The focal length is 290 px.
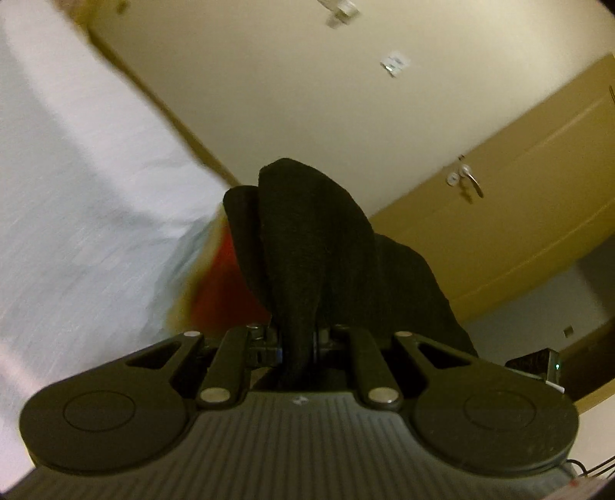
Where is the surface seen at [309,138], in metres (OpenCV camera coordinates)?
(0.040, -0.527, 1.262)

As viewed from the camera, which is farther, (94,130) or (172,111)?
(172,111)

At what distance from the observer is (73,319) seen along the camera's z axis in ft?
0.834

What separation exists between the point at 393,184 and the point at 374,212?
0.173 m

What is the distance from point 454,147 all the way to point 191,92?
51.40 inches

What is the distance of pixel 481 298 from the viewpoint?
136.2 cm

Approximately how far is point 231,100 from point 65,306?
4.147ft

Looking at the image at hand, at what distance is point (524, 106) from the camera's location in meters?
0.880

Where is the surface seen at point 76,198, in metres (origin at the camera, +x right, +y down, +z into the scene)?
(-0.321, -0.077, 0.314)

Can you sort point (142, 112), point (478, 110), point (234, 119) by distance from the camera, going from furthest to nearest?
point (234, 119), point (478, 110), point (142, 112)

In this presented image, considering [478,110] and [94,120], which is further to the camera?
[478,110]

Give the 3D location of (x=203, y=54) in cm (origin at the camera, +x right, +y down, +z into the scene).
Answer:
(-47.7, -97.1, 111.0)

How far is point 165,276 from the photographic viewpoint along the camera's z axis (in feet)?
1.239

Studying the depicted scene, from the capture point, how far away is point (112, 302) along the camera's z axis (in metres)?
0.303

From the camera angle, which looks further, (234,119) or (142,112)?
(234,119)

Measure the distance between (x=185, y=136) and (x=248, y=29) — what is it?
0.664 m

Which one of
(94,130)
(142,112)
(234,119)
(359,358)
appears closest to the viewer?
(359,358)

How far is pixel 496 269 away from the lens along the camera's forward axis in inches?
49.08

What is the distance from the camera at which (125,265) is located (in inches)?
13.30

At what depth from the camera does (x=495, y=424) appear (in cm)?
4.4

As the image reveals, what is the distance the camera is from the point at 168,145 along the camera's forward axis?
492 mm

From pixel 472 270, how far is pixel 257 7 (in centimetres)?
165.8

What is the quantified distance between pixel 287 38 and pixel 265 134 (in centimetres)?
48.7
